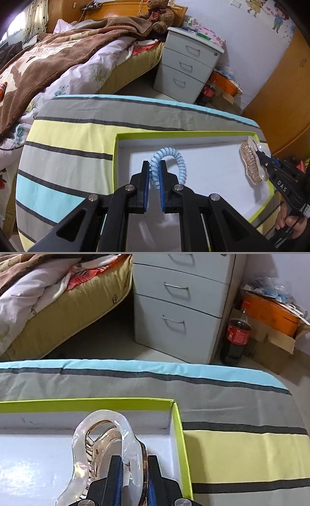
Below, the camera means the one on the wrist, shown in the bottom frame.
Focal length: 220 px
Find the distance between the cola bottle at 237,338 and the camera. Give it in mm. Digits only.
861

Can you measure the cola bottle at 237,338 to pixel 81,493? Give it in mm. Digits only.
891

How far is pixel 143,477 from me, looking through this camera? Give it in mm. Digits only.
94

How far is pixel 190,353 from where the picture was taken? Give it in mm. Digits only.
945

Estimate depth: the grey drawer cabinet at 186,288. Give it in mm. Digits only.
754

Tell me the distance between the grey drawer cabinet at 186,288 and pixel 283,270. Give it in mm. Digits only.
588

